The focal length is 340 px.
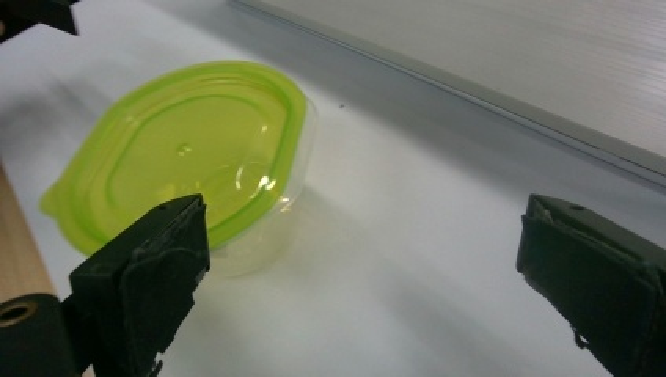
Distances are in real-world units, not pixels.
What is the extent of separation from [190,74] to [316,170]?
8.2 centimetres

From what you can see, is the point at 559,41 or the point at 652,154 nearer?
the point at 652,154

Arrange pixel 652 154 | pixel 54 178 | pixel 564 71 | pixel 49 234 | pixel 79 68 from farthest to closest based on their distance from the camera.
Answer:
pixel 79 68, pixel 54 178, pixel 49 234, pixel 564 71, pixel 652 154

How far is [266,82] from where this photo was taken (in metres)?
0.15

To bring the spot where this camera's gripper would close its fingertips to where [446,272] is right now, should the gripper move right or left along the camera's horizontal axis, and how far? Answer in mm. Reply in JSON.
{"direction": "right", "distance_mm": 43}

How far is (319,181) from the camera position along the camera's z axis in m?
0.20

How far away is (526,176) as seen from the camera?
17.2cm

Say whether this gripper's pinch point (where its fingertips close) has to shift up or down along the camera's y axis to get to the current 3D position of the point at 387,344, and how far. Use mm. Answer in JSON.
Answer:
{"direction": "down", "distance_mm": 60}

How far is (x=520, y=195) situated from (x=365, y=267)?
0.278ft

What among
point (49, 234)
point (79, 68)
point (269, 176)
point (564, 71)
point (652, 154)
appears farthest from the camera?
point (79, 68)

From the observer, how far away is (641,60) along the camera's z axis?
17.8 centimetres

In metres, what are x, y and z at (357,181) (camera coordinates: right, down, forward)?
(0.014, -0.004, 0.190)

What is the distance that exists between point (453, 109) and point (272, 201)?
0.447 feet

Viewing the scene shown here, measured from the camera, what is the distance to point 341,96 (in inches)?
9.00

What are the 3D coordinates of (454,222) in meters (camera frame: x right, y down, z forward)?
(0.060, 0.017, 0.167)

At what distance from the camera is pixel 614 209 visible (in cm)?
15.5

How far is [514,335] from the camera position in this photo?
13.7 cm

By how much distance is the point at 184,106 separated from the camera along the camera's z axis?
6.28 inches

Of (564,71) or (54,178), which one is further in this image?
(54,178)

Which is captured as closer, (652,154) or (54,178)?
(652,154)

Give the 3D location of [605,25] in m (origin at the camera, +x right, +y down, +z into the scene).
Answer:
(0.158, -0.094, 0.196)

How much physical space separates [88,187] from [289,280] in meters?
0.10

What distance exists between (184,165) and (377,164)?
0.10 m

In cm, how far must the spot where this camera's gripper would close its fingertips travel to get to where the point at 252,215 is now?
3.7

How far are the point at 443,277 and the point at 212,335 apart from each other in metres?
0.11

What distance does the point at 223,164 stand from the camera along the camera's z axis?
0.14 metres

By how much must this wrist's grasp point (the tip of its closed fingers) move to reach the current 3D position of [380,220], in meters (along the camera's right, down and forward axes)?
(0.016, 0.010, 0.063)
